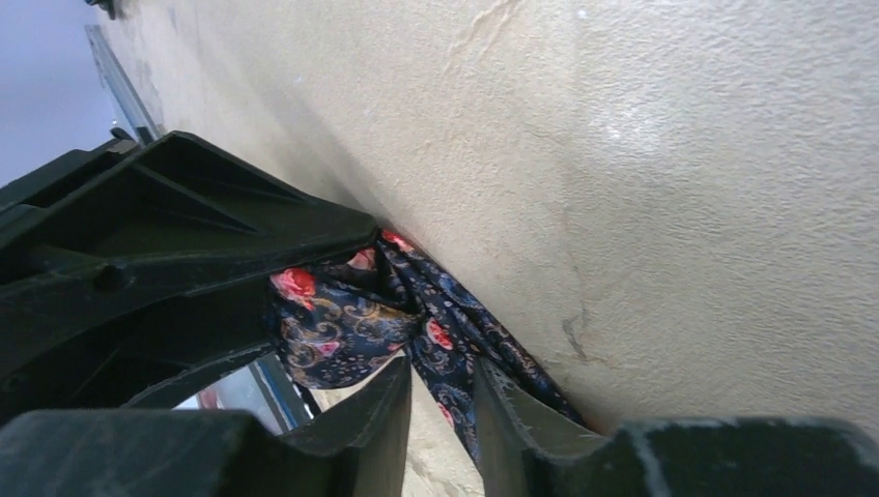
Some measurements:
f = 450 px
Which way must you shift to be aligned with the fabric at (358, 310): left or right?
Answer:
Left
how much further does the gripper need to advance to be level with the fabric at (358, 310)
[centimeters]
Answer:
1.7 cm
